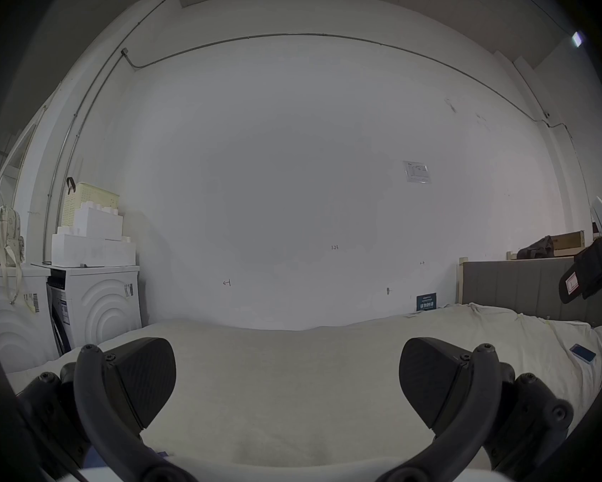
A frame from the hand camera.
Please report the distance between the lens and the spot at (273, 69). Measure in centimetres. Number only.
128.2
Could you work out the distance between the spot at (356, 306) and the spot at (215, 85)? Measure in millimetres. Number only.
1978
